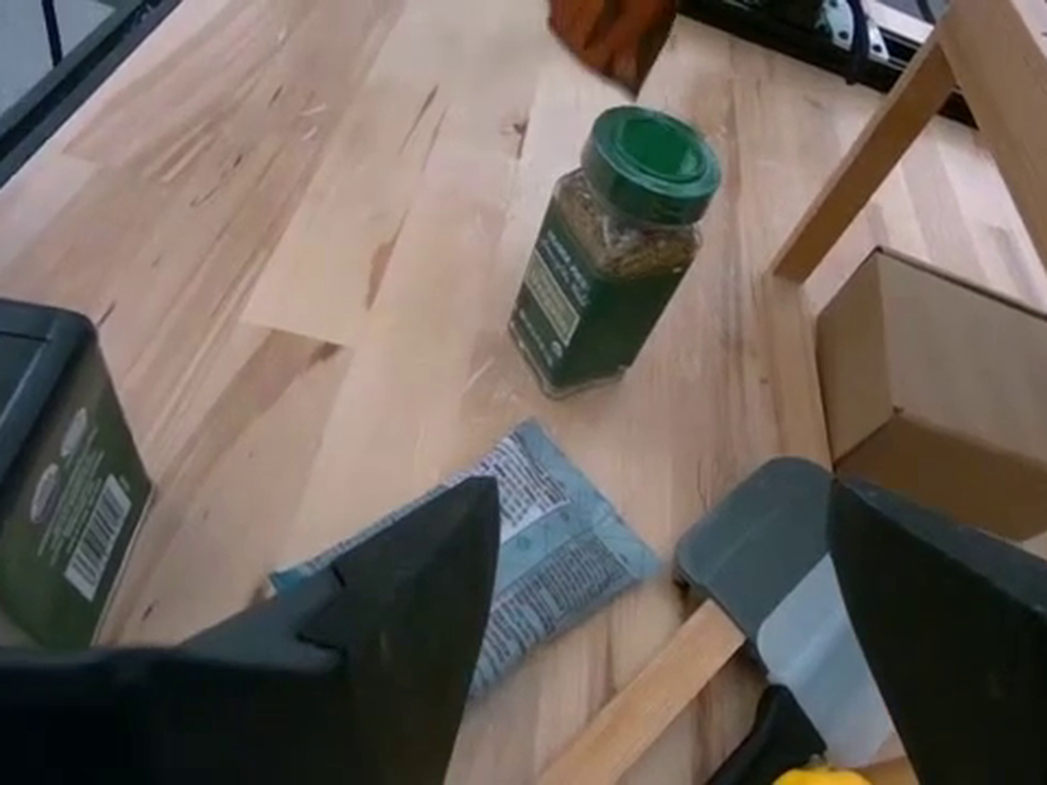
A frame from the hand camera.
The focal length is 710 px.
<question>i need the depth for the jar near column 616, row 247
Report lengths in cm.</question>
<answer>Close to 23.1 cm.</answer>
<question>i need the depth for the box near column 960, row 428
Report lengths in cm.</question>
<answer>Close to 28.0 cm.</answer>
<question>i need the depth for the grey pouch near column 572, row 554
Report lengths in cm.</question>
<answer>Close to 23.3 cm.</answer>
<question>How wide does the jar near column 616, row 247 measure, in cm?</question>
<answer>I'd estimate 5.2 cm.</answer>
